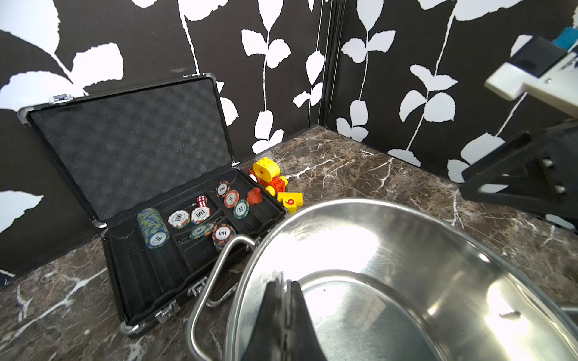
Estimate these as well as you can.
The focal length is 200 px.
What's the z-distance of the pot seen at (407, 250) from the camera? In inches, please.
I'd estimate 10.2in.
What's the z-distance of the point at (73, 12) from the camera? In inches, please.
I'd estimate 11.5in.
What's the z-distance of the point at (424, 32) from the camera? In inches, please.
I'd estimate 20.6in.
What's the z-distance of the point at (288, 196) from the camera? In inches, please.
I'd estimate 18.4in.
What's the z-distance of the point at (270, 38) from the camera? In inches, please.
I'd estimate 21.0in.
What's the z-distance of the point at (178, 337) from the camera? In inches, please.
I'd estimate 11.1in.
